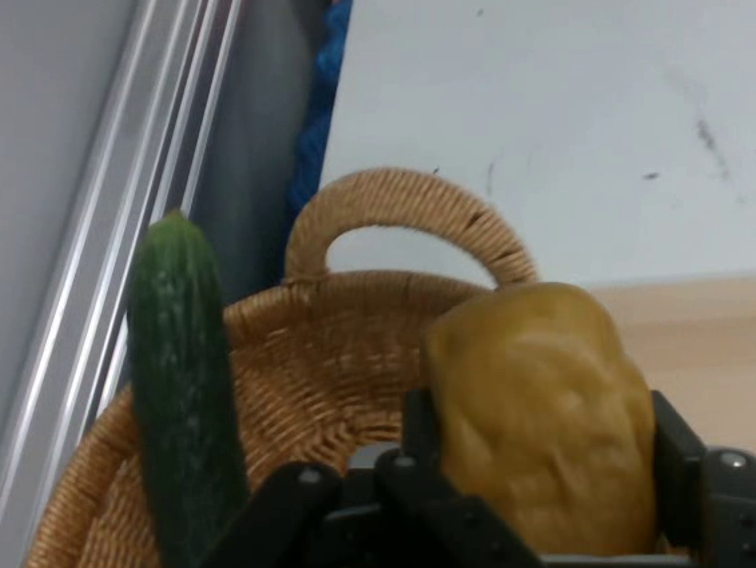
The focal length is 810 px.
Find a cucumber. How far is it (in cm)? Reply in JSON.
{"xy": [186, 392], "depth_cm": 28.1}
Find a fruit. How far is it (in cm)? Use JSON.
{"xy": [544, 420], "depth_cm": 15.1}
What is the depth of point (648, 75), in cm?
44.4
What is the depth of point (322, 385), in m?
0.37
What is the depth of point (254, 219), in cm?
74.3
